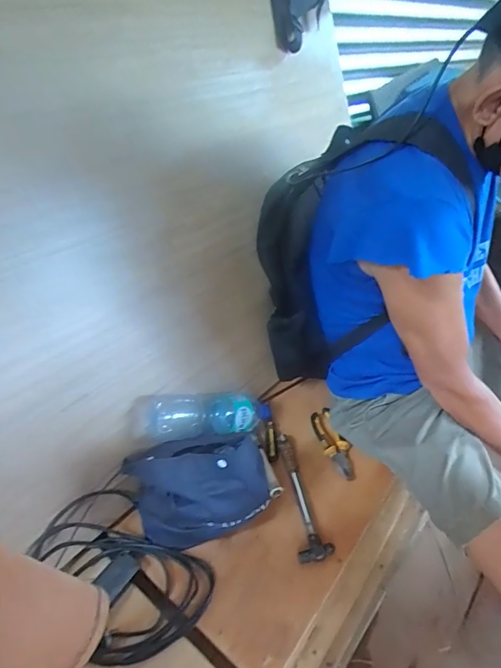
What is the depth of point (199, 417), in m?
0.742
